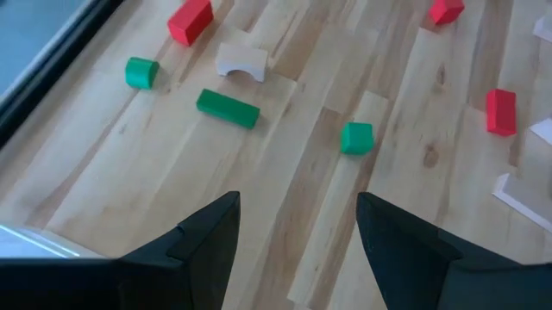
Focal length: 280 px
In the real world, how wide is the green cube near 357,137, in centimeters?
3.8
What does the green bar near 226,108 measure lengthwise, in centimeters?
7.8
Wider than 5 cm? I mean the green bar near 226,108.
No.
